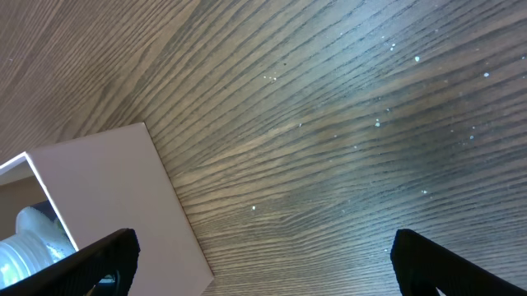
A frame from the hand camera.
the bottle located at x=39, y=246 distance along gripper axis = 7.6 centimetres
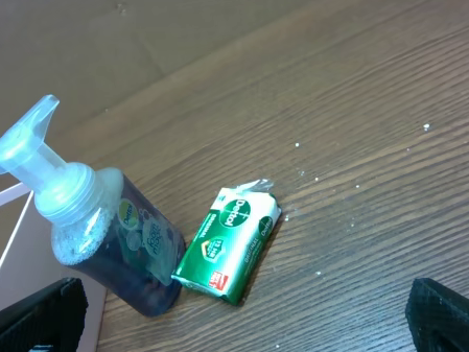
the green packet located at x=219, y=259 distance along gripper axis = 12.8 centimetres
